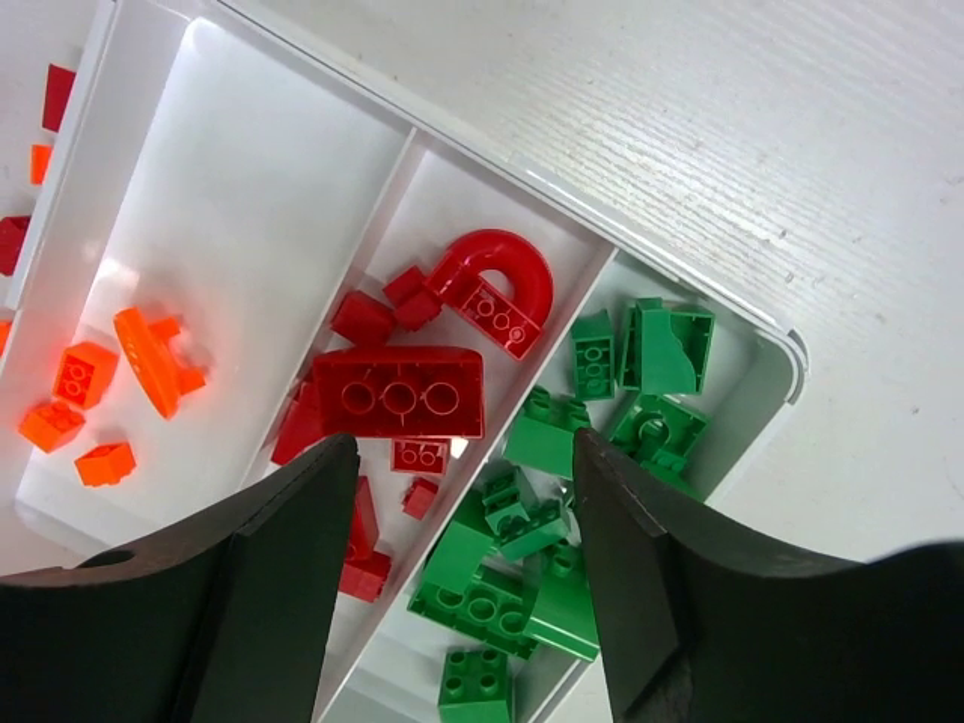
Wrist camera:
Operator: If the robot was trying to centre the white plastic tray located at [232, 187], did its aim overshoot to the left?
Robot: No
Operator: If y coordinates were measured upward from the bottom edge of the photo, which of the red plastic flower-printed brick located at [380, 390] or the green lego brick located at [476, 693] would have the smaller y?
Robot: The green lego brick
